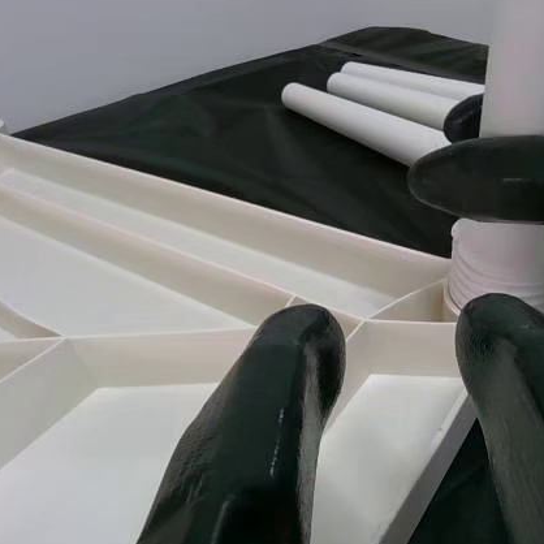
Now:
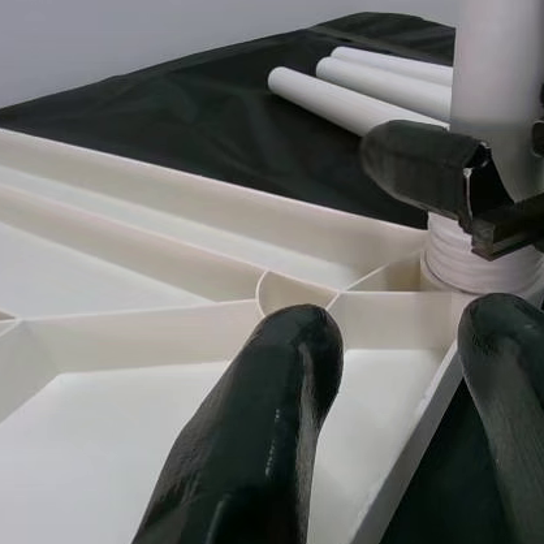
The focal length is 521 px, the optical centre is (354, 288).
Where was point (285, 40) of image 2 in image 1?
[297, 57]
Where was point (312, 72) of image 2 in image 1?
[324, 87]
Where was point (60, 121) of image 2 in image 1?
[89, 140]
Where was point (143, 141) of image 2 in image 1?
[168, 157]
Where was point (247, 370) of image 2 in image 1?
on the gripper
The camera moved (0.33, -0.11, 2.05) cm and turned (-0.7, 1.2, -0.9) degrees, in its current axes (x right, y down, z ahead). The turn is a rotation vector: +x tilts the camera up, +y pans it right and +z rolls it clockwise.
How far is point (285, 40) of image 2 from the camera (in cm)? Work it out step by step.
Same point in image 1: (297, 57)
Lens distortion: small
With the camera's turn undone = (297, 57) rotated by (0.7, -1.2, 0.9) degrees = (289, 48)
Parallax in y = 48 - 40 = 8 px, too small to triangulate
Depth ≈ 58.9 cm
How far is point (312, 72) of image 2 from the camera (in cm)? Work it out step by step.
Same point in image 1: (324, 87)
Lens distortion: small
With the camera's turn undone = (324, 87) rotated by (0.7, -1.2, 0.9) degrees = (316, 79)
Parallax in y = 79 - 72 = 7 px, too small to triangulate
Depth ≈ 47.7 cm
